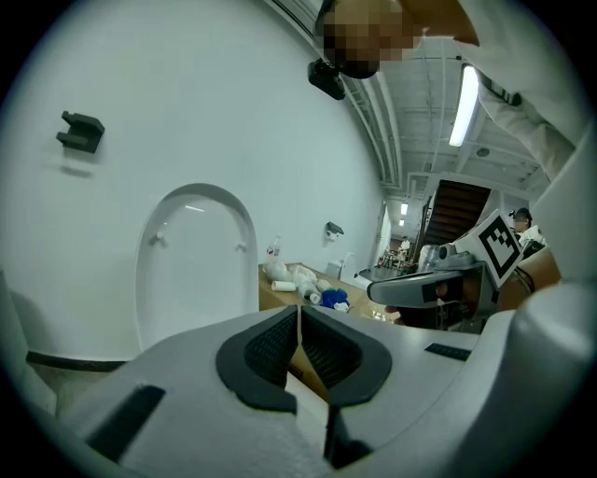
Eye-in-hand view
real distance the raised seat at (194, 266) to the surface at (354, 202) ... 187.3 centimeters
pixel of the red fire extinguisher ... not in the image
